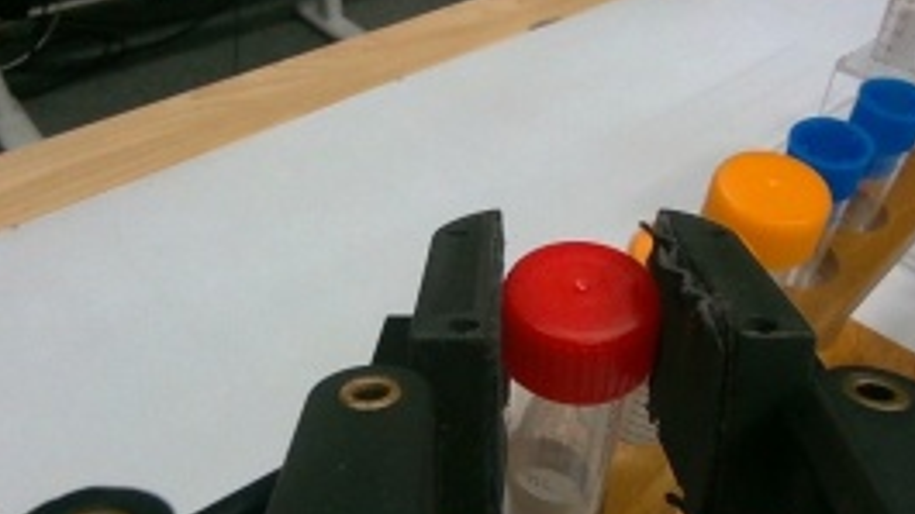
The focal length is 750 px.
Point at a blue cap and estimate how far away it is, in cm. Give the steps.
Position in the image: (830, 143)
Opposite edges: (805, 121), (861, 177)
Size in pixels = √((861 - 805)² + (177 - 121)²) = 79 px
Real size ≈ 1.6 cm
Distance = focal length × real size / size in pixels = 750 × 1.6 / 79 = 15.2 cm
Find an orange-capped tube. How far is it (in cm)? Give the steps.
Position in the image: (768, 198)
Opposite edges: (727, 163), (816, 244)
Size in pixels = √((816 - 727)² + (244 - 163)²) = 120 px
Real size ≈ 2.1 cm
Distance = focal length × real size / size in pixels = 750 × 2.1 / 120 = 13.1 cm
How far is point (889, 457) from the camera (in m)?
0.062
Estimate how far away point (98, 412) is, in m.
0.241
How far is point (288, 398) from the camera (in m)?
0.248
